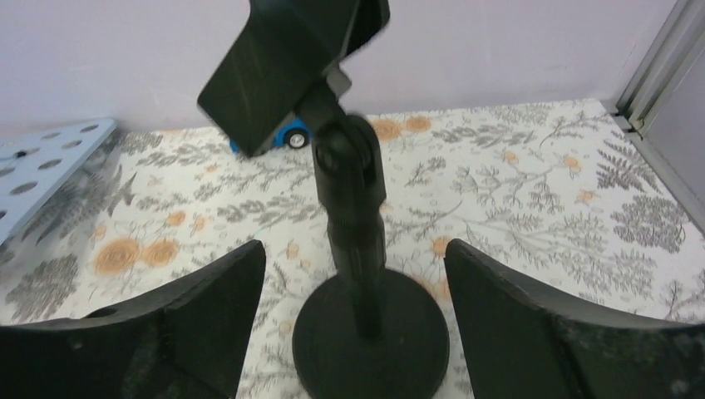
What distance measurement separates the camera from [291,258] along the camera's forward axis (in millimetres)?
307

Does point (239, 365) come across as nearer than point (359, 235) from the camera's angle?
Yes

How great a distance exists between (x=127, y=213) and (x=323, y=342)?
9.79 inches

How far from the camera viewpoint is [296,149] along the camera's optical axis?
1.303ft

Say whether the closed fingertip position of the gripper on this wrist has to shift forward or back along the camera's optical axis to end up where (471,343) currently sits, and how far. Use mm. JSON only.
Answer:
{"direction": "back", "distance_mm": 32}

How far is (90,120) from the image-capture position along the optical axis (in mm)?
430

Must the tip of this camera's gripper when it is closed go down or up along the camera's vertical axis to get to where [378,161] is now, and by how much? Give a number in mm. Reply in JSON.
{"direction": "up", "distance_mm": 33}

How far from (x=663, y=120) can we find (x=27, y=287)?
2.120 feet

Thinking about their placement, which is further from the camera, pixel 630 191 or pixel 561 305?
pixel 630 191

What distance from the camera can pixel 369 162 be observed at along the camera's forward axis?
0.12 meters

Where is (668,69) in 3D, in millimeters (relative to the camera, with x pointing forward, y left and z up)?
(376, -330, 142)

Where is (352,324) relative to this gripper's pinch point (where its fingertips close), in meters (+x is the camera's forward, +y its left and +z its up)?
(0.099, 0.001, -0.065)

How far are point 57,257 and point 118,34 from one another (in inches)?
8.77

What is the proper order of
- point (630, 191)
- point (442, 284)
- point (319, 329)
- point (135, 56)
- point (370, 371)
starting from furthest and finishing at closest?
1. point (135, 56)
2. point (630, 191)
3. point (442, 284)
4. point (319, 329)
5. point (370, 371)

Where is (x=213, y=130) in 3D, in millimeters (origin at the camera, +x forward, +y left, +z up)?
(429, 171, 87)

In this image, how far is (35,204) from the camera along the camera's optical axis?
28.0 centimetres

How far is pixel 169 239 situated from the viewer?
0.33 metres

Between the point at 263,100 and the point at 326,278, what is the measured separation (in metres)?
0.21

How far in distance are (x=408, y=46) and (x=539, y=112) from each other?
0.17 m

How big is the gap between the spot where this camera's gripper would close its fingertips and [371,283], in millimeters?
38

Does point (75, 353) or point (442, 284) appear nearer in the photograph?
point (75, 353)

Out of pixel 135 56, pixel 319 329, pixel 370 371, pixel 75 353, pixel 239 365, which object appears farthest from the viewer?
pixel 135 56

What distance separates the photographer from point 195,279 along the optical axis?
0.10 m

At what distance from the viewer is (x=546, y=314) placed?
0.07m

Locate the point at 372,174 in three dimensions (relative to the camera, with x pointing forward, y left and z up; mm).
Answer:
(125, -6, 10)

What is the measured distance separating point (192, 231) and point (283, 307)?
0.406 ft

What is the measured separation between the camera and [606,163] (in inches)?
13.75
